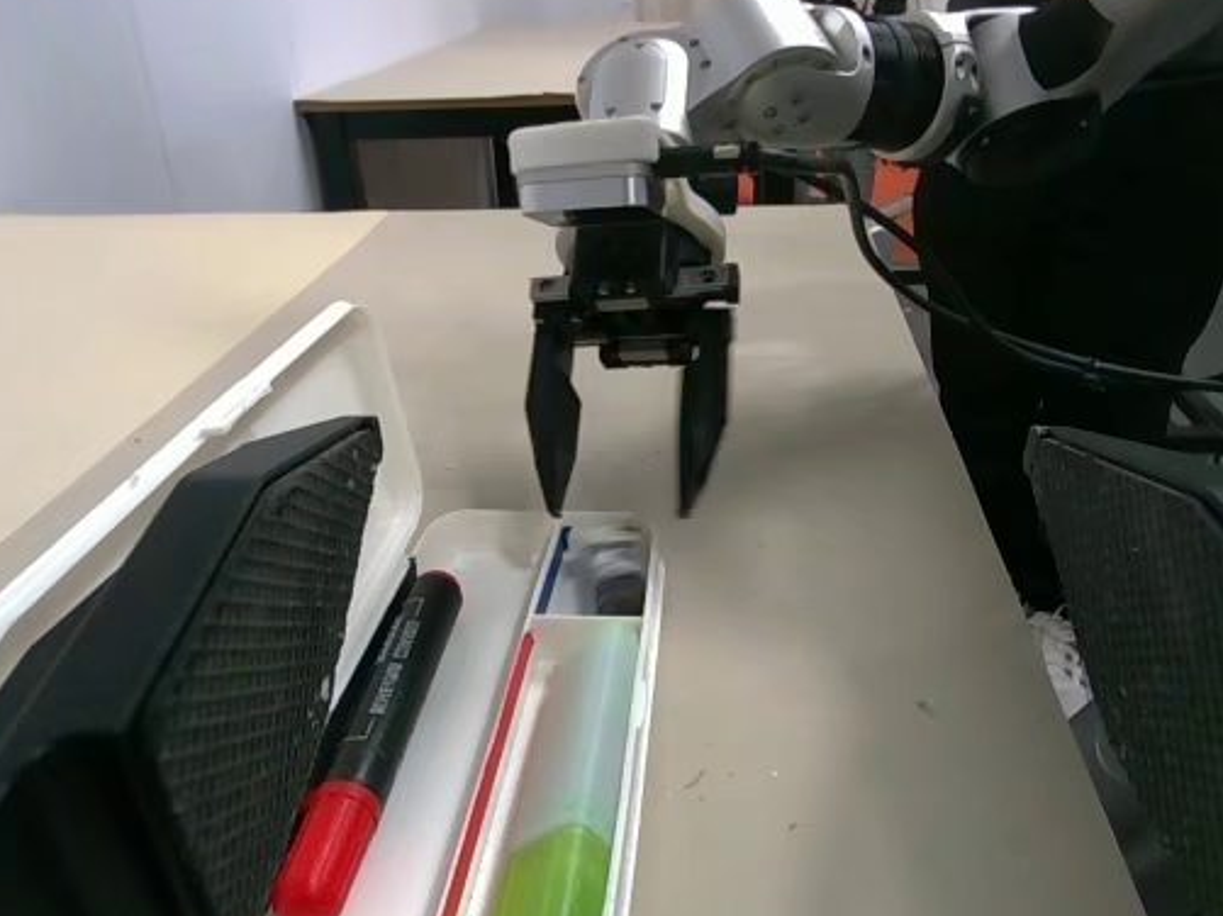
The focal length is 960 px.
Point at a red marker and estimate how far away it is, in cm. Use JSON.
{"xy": [339, 819], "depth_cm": 23.3}
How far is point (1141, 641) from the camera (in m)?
0.080
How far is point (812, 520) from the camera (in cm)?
37.8
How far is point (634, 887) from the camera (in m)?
0.239
